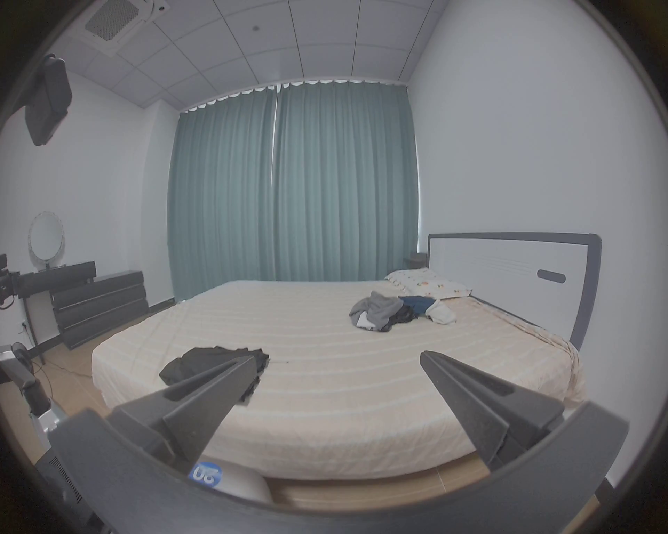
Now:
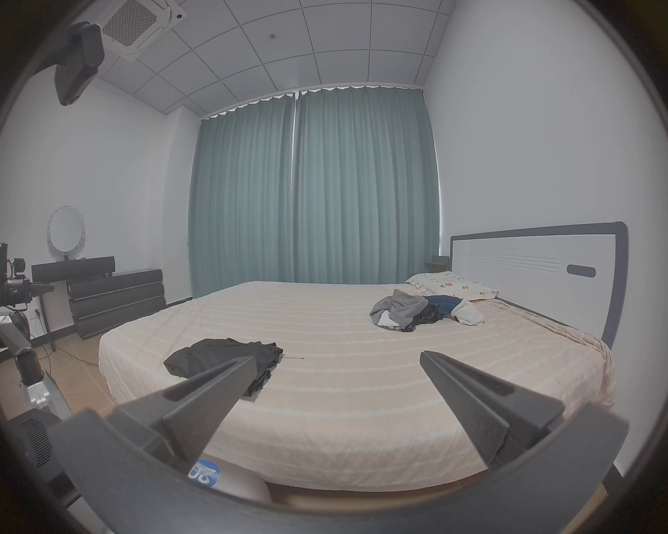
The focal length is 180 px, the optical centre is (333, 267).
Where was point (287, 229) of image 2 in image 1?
[267, 227]
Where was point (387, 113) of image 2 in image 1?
[369, 110]
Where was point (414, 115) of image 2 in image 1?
[396, 112]
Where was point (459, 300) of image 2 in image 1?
[433, 301]
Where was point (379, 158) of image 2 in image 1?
[360, 155]
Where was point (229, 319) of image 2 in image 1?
[215, 324]
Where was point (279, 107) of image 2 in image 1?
[260, 100]
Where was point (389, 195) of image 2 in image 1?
[369, 192]
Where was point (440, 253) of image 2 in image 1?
[419, 250]
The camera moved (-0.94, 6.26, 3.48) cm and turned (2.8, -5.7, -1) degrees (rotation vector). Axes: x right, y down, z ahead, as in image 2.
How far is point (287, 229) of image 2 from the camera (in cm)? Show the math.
In image 1: (267, 227)
Lens distortion: small
Corrected for the turn = (267, 227) rotated by (-2.8, 5.7, 1) degrees = (288, 236)
Shift in y = 236 − 229 = 7 px, too small to triangulate
Estimated depth ≈ 200.1 cm
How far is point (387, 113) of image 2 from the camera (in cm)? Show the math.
In image 1: (369, 110)
Lens distortion: too large to triangulate
Estimated depth ≈ 173.2 cm
